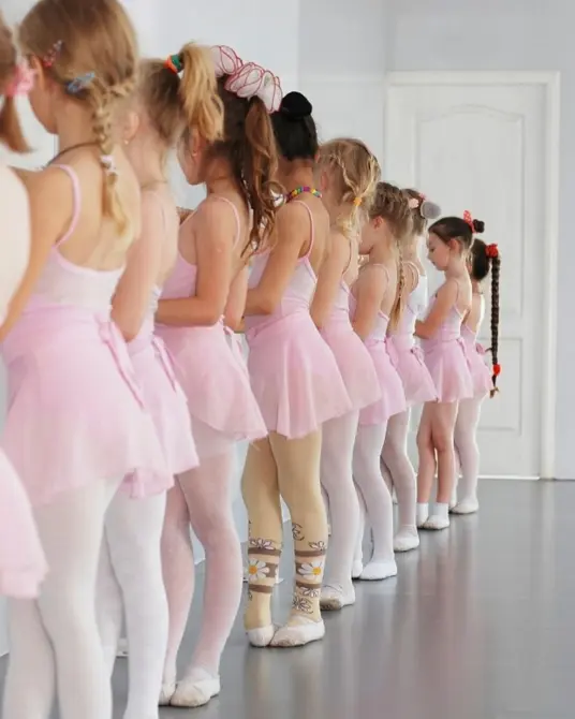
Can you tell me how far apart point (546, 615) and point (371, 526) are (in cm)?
118

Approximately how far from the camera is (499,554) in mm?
8799

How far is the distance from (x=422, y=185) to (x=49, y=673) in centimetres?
1070

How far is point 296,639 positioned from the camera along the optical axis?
6.08m

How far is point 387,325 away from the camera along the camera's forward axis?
333 inches

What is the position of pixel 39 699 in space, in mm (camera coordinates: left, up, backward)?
(393, -537, -3467)

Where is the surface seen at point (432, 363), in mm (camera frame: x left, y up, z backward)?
(-675, -17, -10168)

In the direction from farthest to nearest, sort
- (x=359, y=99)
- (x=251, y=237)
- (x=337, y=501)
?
(x=359, y=99) → (x=337, y=501) → (x=251, y=237)

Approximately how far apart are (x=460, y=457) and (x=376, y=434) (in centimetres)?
311

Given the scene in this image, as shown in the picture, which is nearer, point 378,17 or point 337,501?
point 337,501

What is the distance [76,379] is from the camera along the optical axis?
11.5 feet

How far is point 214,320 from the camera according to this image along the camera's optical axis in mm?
4836

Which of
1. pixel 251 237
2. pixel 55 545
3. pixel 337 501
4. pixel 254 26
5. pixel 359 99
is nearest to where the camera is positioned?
pixel 55 545

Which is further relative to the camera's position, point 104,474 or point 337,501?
point 337,501

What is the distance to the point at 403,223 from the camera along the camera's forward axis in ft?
26.5

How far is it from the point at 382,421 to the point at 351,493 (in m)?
1.13

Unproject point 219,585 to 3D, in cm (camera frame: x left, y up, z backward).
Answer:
(16, -52, -506)

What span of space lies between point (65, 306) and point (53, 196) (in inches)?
9.5

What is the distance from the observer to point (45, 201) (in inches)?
133

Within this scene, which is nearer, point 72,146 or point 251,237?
point 72,146

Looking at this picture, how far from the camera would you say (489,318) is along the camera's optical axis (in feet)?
44.9

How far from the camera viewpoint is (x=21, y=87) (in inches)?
127

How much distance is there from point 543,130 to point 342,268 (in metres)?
7.34
